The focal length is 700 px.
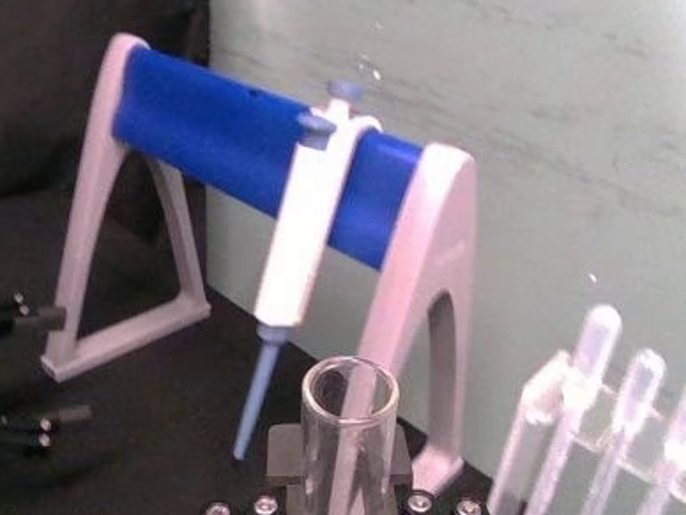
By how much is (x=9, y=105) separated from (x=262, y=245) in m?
0.46

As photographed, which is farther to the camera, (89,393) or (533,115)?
(533,115)

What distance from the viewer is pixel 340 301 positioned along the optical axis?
1.07m

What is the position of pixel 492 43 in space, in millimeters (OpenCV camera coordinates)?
(161, -233, 759)

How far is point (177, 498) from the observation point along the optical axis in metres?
0.49

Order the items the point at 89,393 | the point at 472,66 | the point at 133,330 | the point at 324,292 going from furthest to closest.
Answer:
the point at 324,292 > the point at 472,66 > the point at 133,330 > the point at 89,393

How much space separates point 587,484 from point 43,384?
65.0 cm

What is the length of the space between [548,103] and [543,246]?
16.3cm

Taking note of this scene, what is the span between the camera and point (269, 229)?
1098 mm

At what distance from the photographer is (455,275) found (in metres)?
0.40

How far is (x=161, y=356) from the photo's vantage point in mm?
622

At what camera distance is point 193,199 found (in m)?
1.01

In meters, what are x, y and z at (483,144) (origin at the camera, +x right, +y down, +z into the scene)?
(0.160, -0.131, 0.811)

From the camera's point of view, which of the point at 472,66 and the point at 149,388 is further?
the point at 472,66

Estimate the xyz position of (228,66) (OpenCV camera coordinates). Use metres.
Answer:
(-0.177, -0.297, 1.056)

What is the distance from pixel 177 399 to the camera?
22.86 inches

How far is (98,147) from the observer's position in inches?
20.15

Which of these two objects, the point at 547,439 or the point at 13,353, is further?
the point at 13,353

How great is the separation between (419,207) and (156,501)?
292 millimetres

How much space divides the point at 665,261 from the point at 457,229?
434mm

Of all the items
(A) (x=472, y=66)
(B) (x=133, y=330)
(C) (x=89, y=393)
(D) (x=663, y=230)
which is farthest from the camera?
(A) (x=472, y=66)

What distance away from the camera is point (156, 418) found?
0.56m

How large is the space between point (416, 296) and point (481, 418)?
2.098 ft
